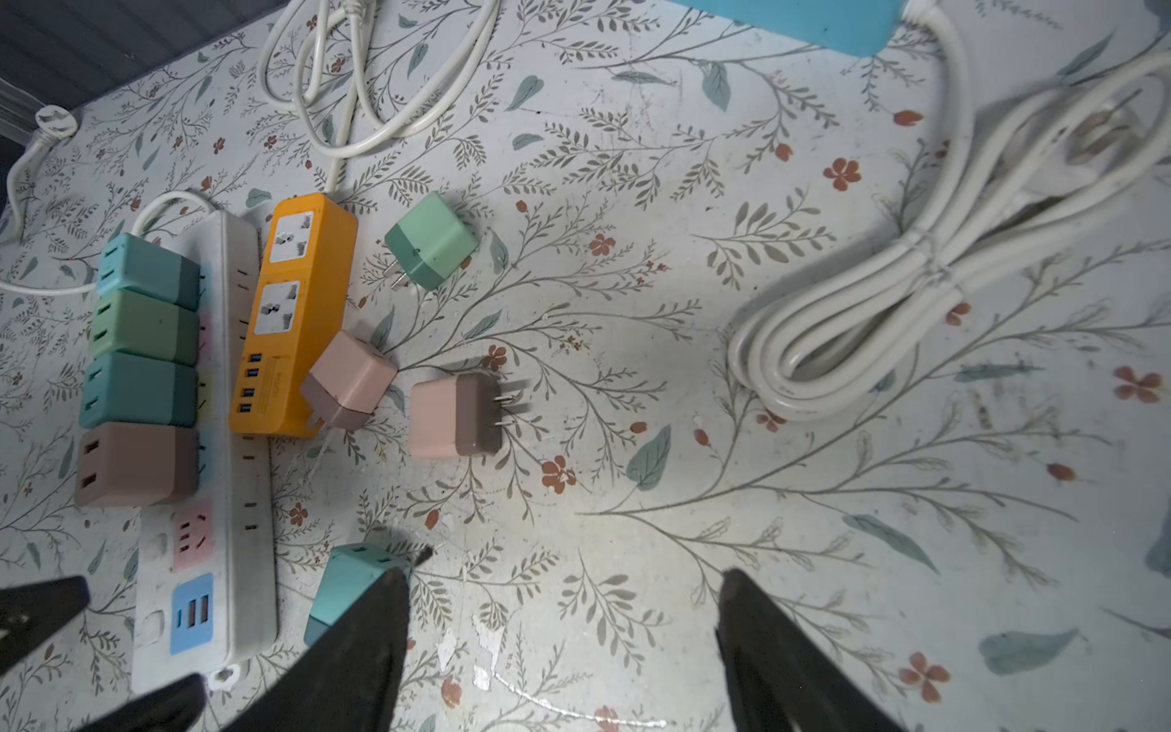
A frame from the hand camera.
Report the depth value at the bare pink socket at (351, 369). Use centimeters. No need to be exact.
25 cm.
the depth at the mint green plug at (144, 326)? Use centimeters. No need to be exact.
27 cm.
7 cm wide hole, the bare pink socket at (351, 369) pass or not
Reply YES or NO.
YES.
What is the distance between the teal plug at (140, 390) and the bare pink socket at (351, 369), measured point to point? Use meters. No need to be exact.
0.13 m.
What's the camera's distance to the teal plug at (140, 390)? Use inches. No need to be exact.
10 in.
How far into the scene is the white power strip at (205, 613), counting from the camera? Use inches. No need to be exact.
9 in.
